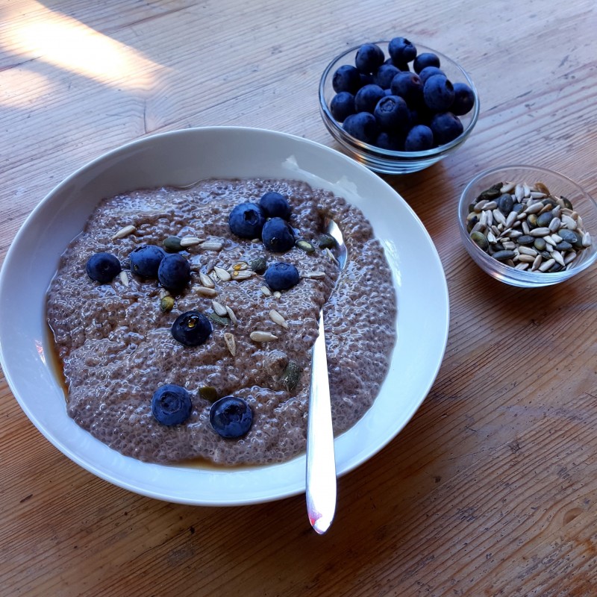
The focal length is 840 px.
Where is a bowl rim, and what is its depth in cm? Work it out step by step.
Position in the image: (389, 151)
Opposite edges: (320, 107), (477, 120)
Size in pixels = sqrt((477 - 320)^2 + (120 - 107)^2) = 158 px
Real size: about 8.6 cm
Depth = focal length * real size / size in pixels = 840 * 8.6 / 158 = 45.7 cm
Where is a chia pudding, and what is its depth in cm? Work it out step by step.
Position in the image: (148, 351)
Opposite edges: (56, 342), (393, 304)
Size in pixels = sqrt((393 - 56)^2 + (342 - 304)^2) = 339 px
Real size: about 16.4 cm
Depth = focal length * real size / size in pixels = 840 * 16.4 / 339 = 40.6 cm
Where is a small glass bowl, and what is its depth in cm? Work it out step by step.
Position in the image: (389, 156)
Opposite edges: (321, 114), (473, 126)
Size in pixels = sqrt((473 - 321)^2 + (126 - 114)^2) = 152 px
Real size: about 8.5 cm
Depth = focal length * real size / size in pixels = 840 * 8.5 / 152 = 47.0 cm
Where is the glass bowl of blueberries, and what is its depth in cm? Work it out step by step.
Position in the image: (397, 104)
Opposite edges: (319, 92), (477, 118)
Size in pixels = sqrt((477 - 319)^2 + (118 - 92)^2) = 160 px
Real size: about 8.9 cm
Depth = focal length * real size / size in pixels = 840 * 8.9 / 160 = 46.7 cm
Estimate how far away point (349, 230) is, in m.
0.439
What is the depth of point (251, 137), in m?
0.452
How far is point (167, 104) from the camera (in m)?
0.507
